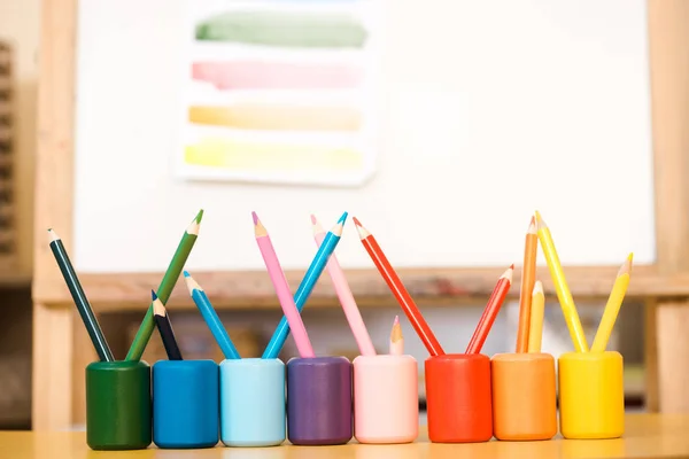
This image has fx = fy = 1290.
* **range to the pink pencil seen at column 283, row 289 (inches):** 35
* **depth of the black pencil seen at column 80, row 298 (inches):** 35
